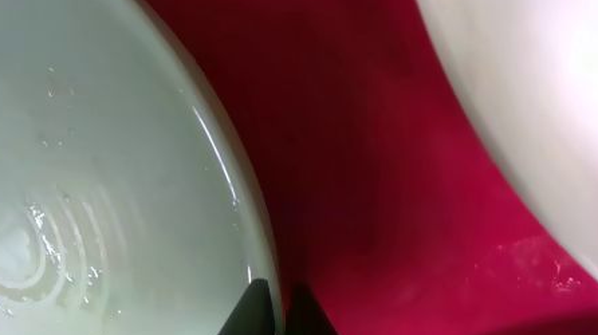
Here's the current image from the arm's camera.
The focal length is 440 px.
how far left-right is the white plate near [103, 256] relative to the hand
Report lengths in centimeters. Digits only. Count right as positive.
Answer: -4.7
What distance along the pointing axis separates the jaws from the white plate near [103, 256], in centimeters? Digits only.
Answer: 2.2
